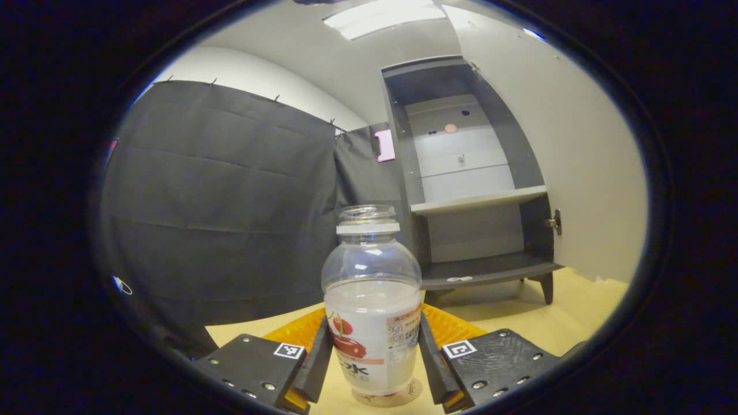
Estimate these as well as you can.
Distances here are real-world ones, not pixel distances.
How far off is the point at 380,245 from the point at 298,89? Around 81.9 inches, point to point.
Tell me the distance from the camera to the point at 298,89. It's roughly 55.6 inches from the lens.
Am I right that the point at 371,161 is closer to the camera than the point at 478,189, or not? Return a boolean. False
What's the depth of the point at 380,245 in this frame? Roughly 4.1 inches.
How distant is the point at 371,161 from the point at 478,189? About 32.4 inches apart.
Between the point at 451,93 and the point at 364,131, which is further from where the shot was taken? The point at 364,131, it's more distant.
